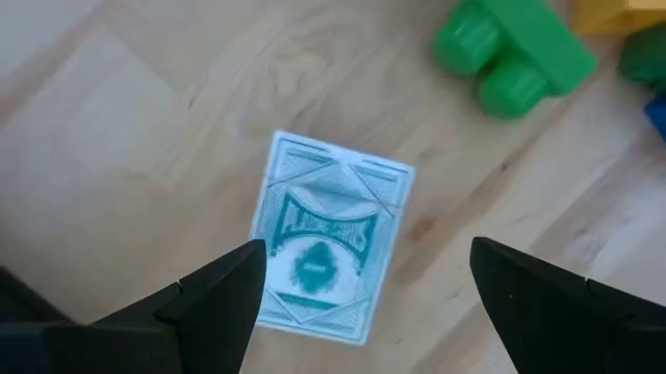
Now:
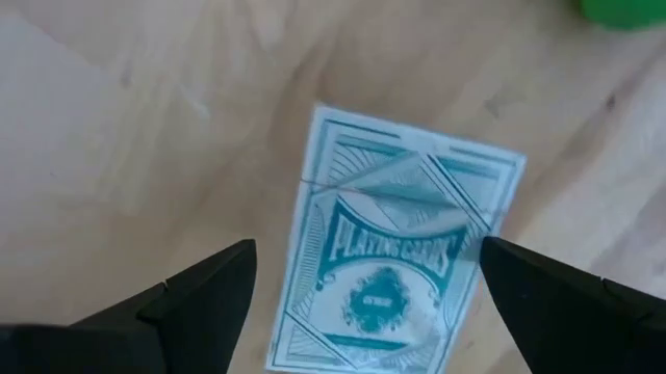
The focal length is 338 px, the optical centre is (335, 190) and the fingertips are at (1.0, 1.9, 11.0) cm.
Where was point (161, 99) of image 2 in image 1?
[209, 121]
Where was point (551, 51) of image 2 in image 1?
[463, 126]
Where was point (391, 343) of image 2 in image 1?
[326, 303]
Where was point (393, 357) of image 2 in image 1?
[328, 316]
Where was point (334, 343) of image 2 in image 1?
[284, 301]
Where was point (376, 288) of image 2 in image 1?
[313, 257]
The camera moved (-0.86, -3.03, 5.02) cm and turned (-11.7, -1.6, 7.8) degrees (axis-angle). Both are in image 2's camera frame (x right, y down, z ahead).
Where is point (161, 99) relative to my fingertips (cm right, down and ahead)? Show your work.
Match in image 1: (209, 121)
Lens distortion: small
Corrected for the turn = (209, 121) rotated by (11.7, 1.6, -7.8) degrees = (199, 65)
Shift in x = 199 - 161 = 38 px
Pixels from centre = 199 - 335 = -136 px
Depth = (focal length · move right - pixels from centre · move ahead) / shift = (338 · (-0.86) - (-136) · 5.02) / 38 = (-290.68 - (-682.72)) / 38 = 392.04 / 38 = 10.3 cm
Right of the camera = (x - centre x) · depth / focal length = (161 - 335) · 10.3 / 338 = -5.3 cm
Down from the camera = (y - centre y) · depth / focal length = (99 - 190) · 10.3 / 338 = -2.8 cm
From the fingertips = (right, down, depth) - fingertips = (-5.3, -2.8, 10.3) - (1.0, 1.9, 11.0) = (-6.3, -4.7, -0.7) cm
Is that point where the fingertips would close? no
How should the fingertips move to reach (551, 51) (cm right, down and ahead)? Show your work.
Match in image 1: (463, 126)
Lens distortion: small
Corrected for the turn = (463, 126) rotated by (11.7, 1.6, -7.8) degrees = (468, 30)
Shift in x = 468 - 551 = -83 px
Pixels from centre = 468 - 335 = 133 px
Depth = (focal length · move right - pixels from centre · move ahead) / shift = (338 · (-0.86) - 133 · 5.02) / (-83) = (-290.68 - 667.66) / (-83) = -958.34 / (-83) = 11.5 cm
Right of the camera = (x - centre x) · depth / focal length = (551 - 335) · 11.5 / 338 = 7.3 cm
Down from the camera = (y - centre y) · depth / focal length = (51 - 190) · 11.5 / 338 = -4.7 cm
From the fingertips = (right, down, depth) - fingertips = (7.3, -4.7, 11.5) - (1.0, 1.9, 11.0) = (6.3, -6.6, 0.5) cm
Is that point where the fingertips would close? no
